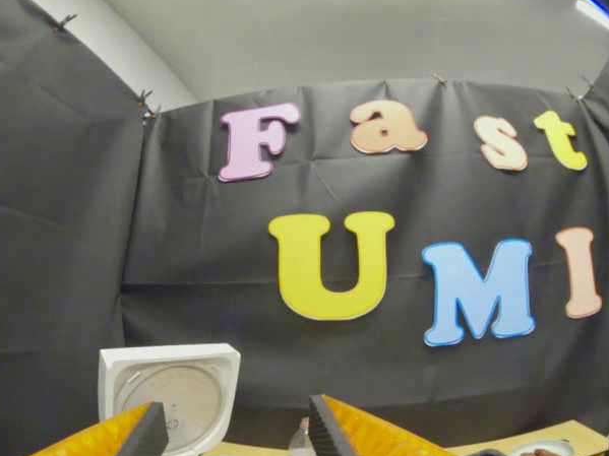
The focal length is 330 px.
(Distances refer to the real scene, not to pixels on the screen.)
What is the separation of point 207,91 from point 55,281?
2.877m

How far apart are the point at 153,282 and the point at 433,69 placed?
2.727 meters

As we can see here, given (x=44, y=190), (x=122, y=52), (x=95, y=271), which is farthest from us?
(x=122, y=52)

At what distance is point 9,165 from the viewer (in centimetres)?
54.4

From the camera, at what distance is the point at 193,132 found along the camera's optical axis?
3.946 feet

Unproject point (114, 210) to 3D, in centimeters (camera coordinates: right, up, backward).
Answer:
(-68.0, 8.7, -103.0)

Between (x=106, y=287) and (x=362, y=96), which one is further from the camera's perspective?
(x=362, y=96)

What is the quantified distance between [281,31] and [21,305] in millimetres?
2673

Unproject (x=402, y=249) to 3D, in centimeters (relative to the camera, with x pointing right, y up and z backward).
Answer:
(27.4, -6.1, -87.8)

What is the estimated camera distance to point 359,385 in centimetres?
76.0

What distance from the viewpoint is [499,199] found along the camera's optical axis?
2.867ft

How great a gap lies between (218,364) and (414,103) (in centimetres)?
110.8

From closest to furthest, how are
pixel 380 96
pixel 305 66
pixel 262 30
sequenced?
pixel 380 96 → pixel 262 30 → pixel 305 66

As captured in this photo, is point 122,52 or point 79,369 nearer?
point 79,369

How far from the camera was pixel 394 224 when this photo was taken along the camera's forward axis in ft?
2.974

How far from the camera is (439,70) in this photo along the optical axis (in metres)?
2.286

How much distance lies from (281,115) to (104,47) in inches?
66.62

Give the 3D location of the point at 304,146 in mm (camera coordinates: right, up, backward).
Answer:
(8, 311, -1068)

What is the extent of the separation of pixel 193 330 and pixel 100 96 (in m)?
1.037

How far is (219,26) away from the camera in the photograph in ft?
7.022

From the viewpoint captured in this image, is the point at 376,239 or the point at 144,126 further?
the point at 144,126

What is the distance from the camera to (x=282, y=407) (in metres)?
0.761

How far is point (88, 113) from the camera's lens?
2.942 ft
